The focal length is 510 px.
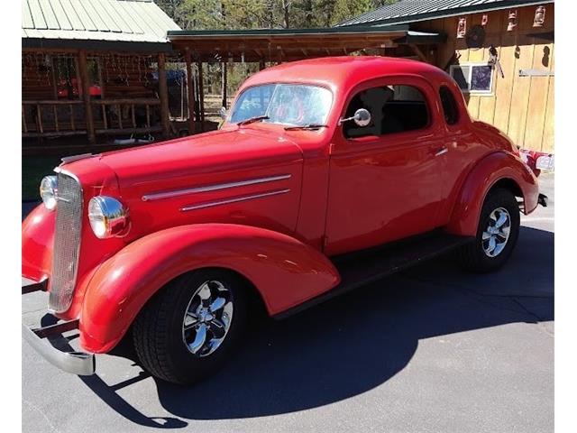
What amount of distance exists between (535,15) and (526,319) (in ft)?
25.1

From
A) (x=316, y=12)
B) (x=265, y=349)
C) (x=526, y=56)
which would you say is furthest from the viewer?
(x=316, y=12)

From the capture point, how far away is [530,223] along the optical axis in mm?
6770

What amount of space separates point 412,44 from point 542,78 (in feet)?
10.9

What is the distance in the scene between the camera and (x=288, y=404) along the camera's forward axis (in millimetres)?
3047

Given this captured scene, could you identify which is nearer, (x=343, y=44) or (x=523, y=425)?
(x=523, y=425)

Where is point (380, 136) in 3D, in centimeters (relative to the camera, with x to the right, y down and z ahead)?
(75, -65, 412)

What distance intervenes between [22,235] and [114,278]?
140 centimetres

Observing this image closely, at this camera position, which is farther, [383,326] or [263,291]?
[383,326]

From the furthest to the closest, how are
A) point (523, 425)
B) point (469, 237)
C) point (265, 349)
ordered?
point (469, 237)
point (265, 349)
point (523, 425)

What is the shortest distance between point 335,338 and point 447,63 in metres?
10.0

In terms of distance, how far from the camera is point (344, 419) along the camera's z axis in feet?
9.53

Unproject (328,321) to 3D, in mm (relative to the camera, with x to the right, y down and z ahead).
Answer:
(322, 844, 4062)

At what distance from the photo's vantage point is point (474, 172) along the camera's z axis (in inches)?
185

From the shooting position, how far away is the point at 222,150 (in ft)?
11.7

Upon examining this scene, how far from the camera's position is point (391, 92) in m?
4.38

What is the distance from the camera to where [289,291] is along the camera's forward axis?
3400 millimetres

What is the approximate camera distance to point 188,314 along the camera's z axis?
10.3 ft

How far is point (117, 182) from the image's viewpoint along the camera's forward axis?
10.1ft

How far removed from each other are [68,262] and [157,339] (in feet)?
2.55

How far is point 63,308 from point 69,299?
100 mm

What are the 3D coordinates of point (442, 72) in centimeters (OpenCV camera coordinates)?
(140, -131, 462)

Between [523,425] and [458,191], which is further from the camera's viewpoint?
[458,191]
